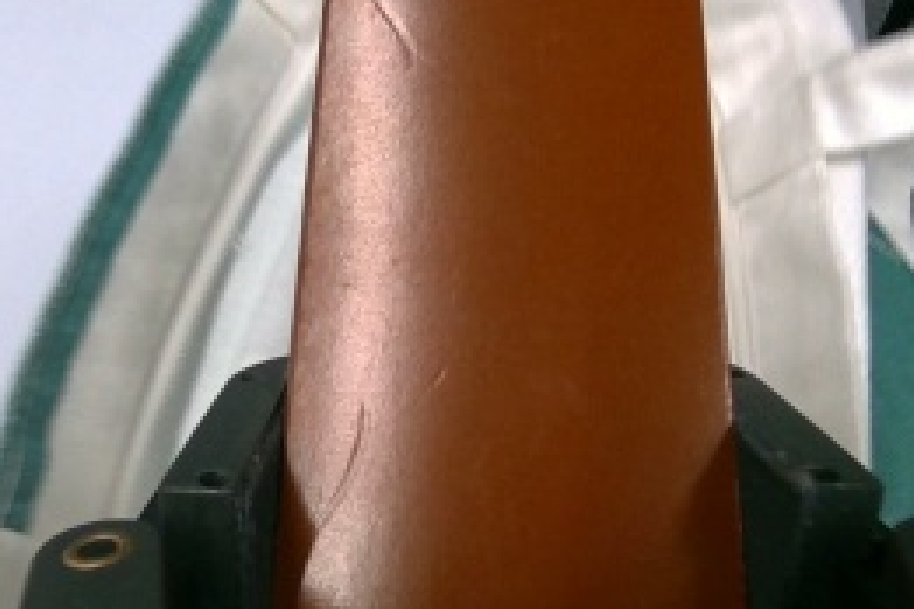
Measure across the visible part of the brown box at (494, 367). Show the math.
Actual size ≈ 4.8 cm
Edge pixels: (292, 367), (726, 367)
Apparent size = 726 - 292 = 434 px
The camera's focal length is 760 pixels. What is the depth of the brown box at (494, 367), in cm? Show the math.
Distance = focal length * actual size / apparent size = 760 * 4.8 / 434 = 8.4 cm
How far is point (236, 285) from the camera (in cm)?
18.5
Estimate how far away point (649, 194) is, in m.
0.089
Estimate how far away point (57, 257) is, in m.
0.239
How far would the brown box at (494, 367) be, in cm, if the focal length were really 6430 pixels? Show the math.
Distance = focal length * actual size / apparent size = 6430 * 4.8 / 434 = 71.1 cm
